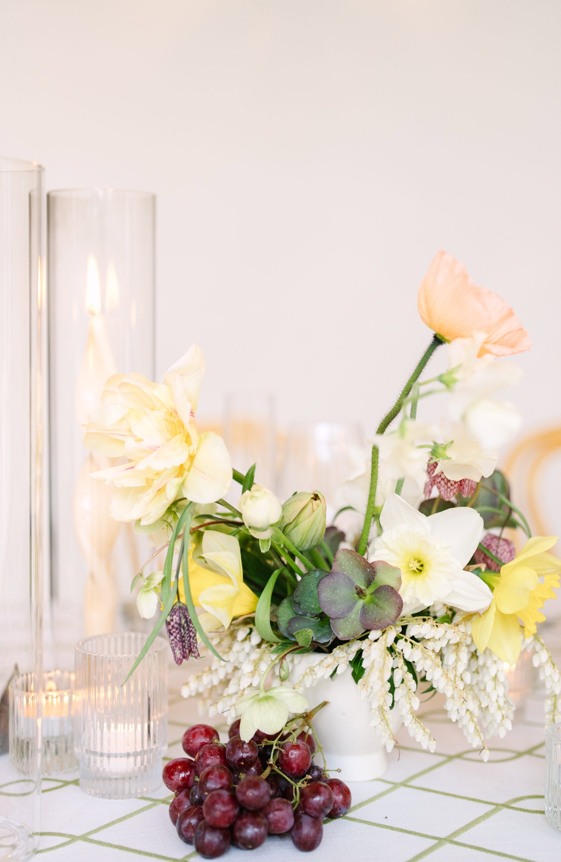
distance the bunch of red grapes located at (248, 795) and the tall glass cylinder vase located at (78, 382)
32.5 cm.
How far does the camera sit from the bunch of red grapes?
74.4 cm.
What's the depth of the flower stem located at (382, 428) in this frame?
81.4 cm.
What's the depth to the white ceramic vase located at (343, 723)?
86.1 cm.
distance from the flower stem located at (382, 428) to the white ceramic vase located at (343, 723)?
19.8 cm.
